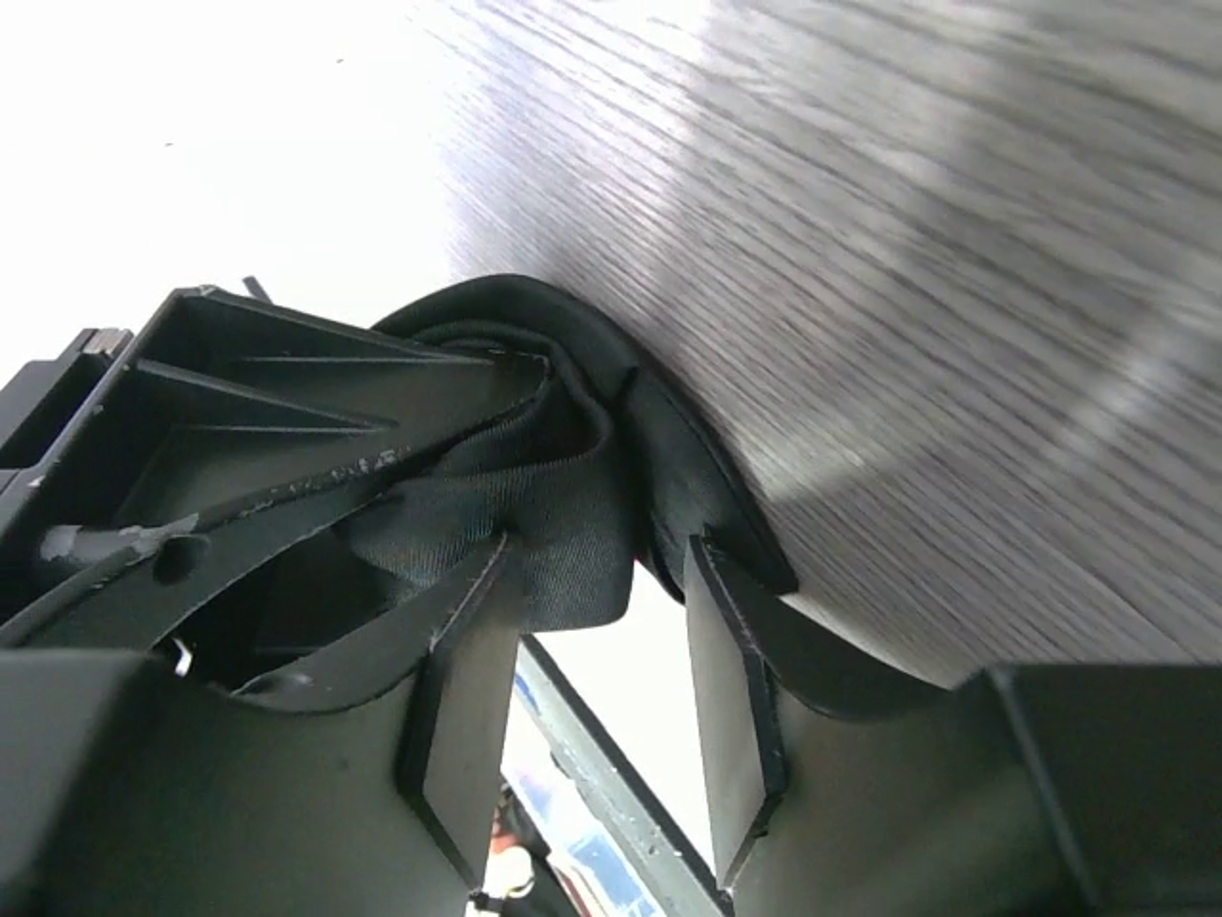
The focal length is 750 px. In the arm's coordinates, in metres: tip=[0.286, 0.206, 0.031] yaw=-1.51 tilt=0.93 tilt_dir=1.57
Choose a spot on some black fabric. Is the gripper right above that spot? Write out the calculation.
Black fabric: pixel (608, 469)
Going straight down, the gripper lands at: (619, 536)
Error right in the picture ≈ -0.007 m
Error up in the picture ≈ 0.012 m
Picture right, in the arm's axes = (cos(yaw), sin(yaw)) = (cos(-1.51), sin(-1.51)) = (0.061, -0.998)
Picture up, in the arm's axes = (-sin(yaw), cos(yaw)) = (0.998, 0.061)
Move = error right · picture right + error up · picture up = -0.007 · (0.061, -0.998) + 0.012 · (0.998, 0.061) = (0.012, 0.008) m
Goal = tip + move = (0.286, 0.206) + (0.012, 0.008) = (0.298, 0.214) m
Length of the move = √(0.012² + 0.008²) = 0.014 m
Lined up (within 0.02 m)? 0.014 < 0.02, so yes
